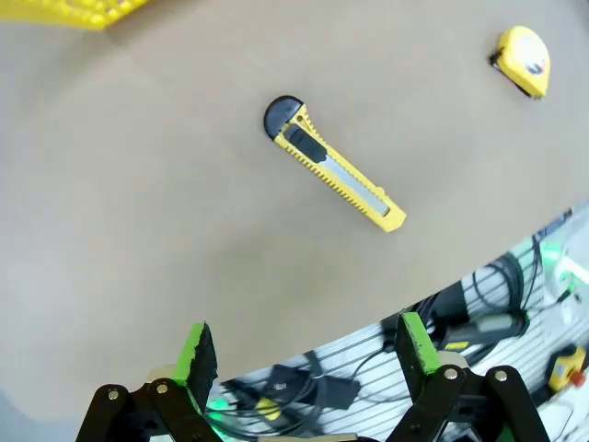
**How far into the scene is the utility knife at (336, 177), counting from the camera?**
Somewhere near 260 millimetres.

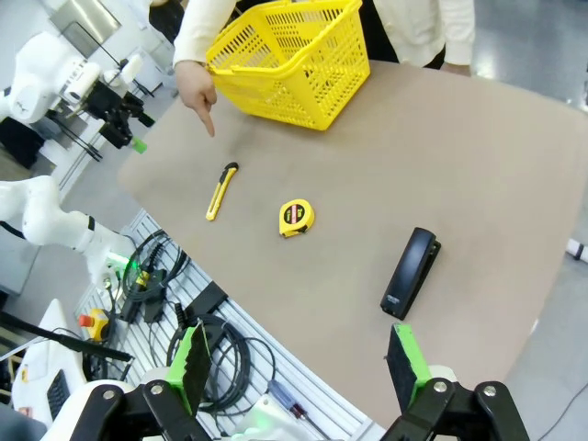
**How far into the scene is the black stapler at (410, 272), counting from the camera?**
Somewhere near 390 millimetres.

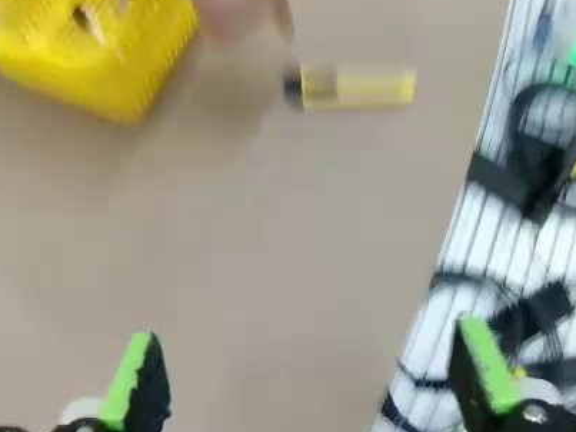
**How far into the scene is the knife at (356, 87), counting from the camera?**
Somewhere near 552 millimetres.

